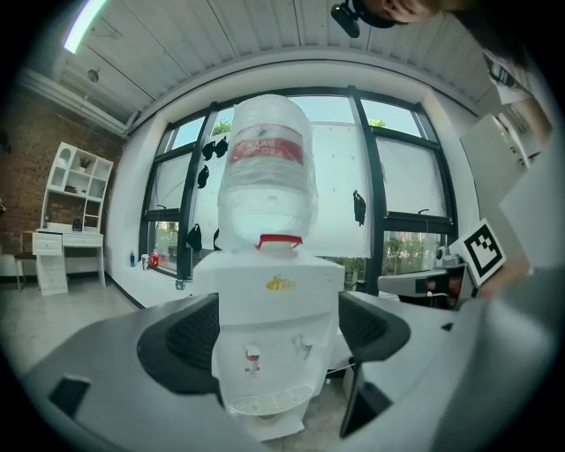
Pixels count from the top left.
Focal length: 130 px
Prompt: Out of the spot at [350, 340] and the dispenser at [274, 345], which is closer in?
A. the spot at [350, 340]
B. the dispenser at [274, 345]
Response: A. the spot at [350, 340]

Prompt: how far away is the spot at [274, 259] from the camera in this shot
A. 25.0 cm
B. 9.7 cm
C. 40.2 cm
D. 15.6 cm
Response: A. 25.0 cm

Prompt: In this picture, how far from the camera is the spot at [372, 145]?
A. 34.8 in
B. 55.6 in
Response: A. 34.8 in

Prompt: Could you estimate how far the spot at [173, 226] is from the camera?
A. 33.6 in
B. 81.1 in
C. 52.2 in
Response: C. 52.2 in

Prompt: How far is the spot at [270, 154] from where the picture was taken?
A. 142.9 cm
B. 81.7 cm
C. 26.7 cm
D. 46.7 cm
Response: C. 26.7 cm

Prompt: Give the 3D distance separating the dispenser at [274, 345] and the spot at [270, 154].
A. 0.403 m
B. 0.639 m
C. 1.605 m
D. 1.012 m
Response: A. 0.403 m

